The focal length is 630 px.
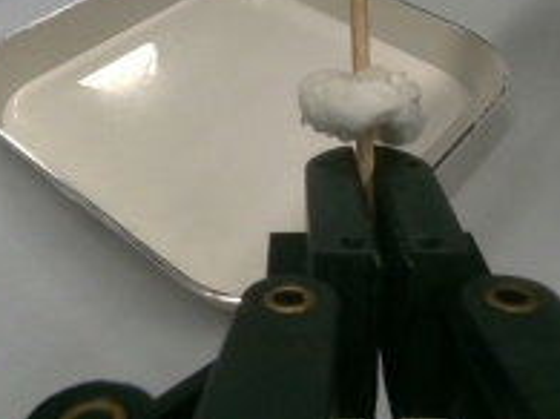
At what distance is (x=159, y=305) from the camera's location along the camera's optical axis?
0.576ft

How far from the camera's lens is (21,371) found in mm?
162

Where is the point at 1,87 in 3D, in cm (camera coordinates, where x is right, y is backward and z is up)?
(-9.9, -22.0, 4.3)

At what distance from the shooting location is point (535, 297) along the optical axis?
0.069 m

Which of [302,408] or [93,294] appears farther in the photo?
[93,294]

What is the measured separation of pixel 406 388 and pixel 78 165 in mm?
156

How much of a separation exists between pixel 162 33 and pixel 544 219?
6.44 inches

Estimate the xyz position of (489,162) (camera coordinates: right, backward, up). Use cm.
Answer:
(7.3, -21.6, 1.7)

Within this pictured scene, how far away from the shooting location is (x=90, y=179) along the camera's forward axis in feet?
0.663

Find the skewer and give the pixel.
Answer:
[354, 47]

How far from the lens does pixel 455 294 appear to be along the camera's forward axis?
7.3 centimetres

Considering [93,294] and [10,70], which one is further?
[10,70]

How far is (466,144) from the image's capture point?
0.221 m

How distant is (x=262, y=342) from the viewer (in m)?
0.064

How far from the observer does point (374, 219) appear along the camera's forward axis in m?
0.092

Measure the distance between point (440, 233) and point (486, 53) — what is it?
0.561ft

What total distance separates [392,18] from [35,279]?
0.166 metres

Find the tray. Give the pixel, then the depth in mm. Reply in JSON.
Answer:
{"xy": [119, 4], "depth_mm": 248}

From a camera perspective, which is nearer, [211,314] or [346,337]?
[346,337]
